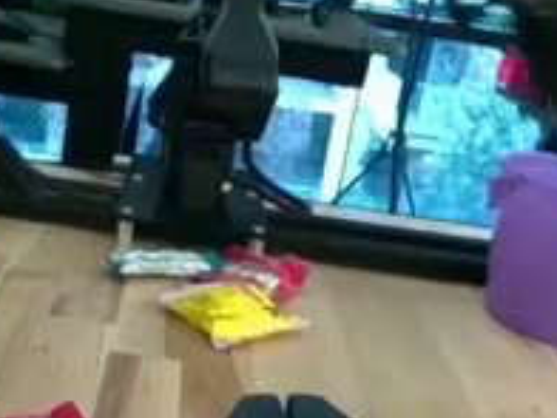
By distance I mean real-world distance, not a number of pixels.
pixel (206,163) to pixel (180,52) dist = 90 millimetres.
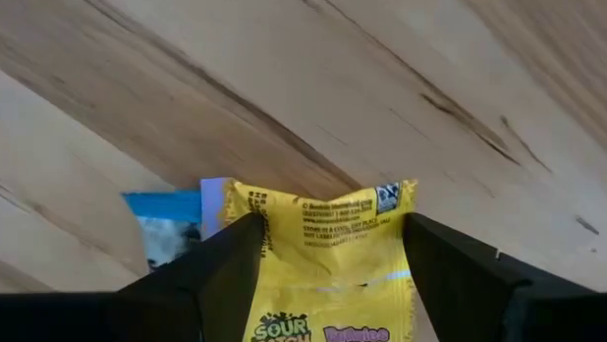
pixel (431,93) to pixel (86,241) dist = 141 millimetres.
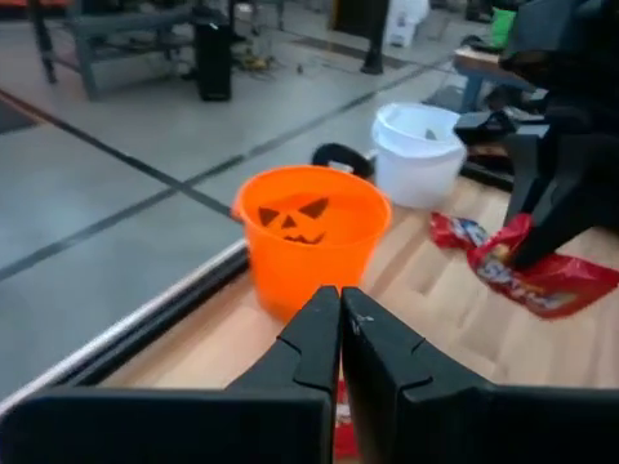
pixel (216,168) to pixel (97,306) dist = 1175 millimetres.
